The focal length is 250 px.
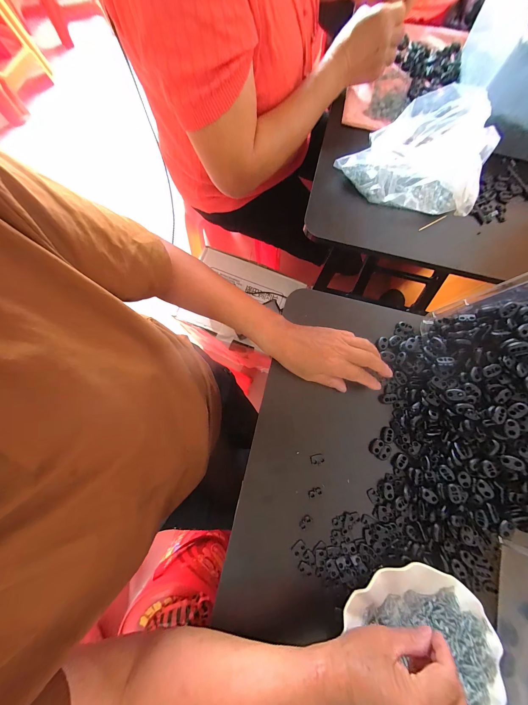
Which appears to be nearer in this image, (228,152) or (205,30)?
(205,30)

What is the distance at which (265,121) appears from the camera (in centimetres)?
40.9

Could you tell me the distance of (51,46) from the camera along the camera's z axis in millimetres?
1628

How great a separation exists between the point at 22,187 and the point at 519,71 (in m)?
0.60

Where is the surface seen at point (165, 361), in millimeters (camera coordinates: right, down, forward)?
(-108, 10, 270)

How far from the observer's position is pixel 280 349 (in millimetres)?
327

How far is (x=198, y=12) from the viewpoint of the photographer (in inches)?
11.34

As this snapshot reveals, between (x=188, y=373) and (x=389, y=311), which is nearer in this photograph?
(x=188, y=373)

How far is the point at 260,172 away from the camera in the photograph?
1.458ft

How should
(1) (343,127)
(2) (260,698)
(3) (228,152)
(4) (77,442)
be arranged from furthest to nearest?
(1) (343,127) → (3) (228,152) → (2) (260,698) → (4) (77,442)

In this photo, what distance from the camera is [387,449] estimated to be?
338 millimetres

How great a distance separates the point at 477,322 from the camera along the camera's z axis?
326 mm

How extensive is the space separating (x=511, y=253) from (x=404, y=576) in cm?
51.3

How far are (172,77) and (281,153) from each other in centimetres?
19.6

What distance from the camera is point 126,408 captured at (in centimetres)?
21.5

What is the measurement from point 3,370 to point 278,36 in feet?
1.85

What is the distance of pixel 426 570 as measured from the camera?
0.983ft

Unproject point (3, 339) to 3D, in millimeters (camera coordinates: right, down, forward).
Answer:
(-152, -7, 143)

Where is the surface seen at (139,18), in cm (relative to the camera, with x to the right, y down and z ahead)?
(-16.2, -43.4, 31.9)

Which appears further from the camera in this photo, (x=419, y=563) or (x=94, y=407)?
(x=419, y=563)

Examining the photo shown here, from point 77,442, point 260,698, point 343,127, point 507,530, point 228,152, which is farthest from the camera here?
point 343,127

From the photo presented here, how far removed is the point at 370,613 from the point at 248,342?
1.755 feet

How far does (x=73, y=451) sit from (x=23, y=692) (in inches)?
6.52
